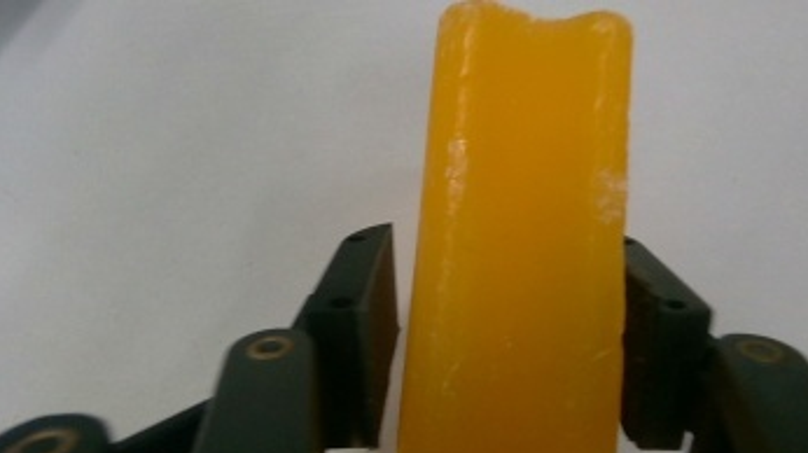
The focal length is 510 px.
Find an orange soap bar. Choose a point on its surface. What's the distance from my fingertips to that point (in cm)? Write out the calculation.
Where the fingertips would meet: at (475, 258), depth: about 10.8 cm
Orange soap bar: at (512, 360), depth: about 7.5 cm
Forward = object depth - fingertip depth = 7.5 - 10.8 = -3.3 cm
Right of the fingertips: about 0.4 cm
Down from the fingertips: about 1.7 cm
Straight-line distance = sqrt(forward^2 + right^2 + down^2) = sqrt((-3.3)^2 + 0.4^2 + 1.7^2) = 3.7 cm
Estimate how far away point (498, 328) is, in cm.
7.6
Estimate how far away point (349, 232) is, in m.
0.139
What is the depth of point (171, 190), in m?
0.139
